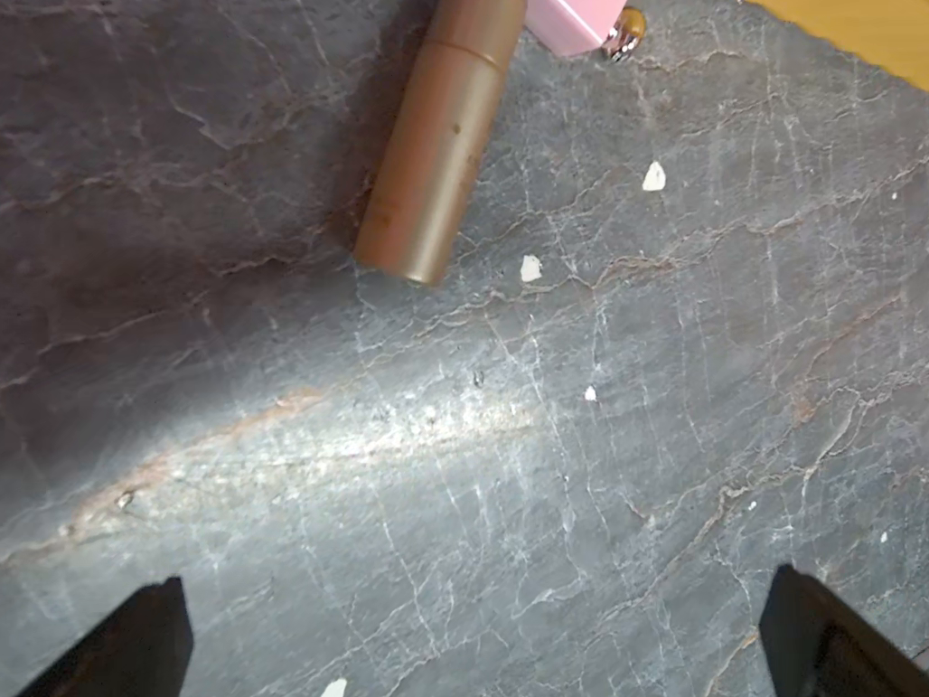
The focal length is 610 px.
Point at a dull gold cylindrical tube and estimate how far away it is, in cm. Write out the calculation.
Pixel: (426, 176)
Opposite edges: (400, 108), (487, 137)
Size in pixels = sqrt((487 - 400)^2 + (137 - 108)^2) = 92 px
Real size ≈ 2.0 cm
Distance from the camera = focal length * real size / size in pixels = 610 * 2.0 / 92 = 13.3 cm
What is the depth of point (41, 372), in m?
0.119
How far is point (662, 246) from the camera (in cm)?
18.9
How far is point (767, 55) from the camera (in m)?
0.197
